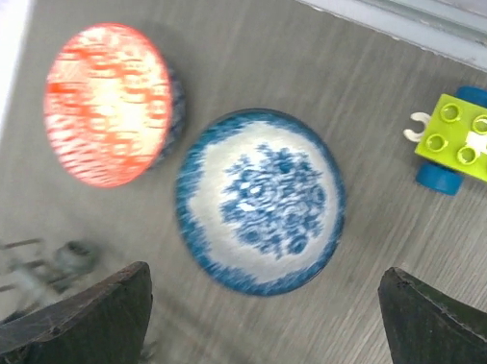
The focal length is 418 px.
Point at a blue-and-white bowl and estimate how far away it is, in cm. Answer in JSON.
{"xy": [261, 201], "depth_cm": 31.2}
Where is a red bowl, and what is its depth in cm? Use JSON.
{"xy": [109, 103], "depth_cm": 35.0}
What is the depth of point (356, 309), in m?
0.30
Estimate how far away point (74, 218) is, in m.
0.40
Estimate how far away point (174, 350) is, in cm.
37.0
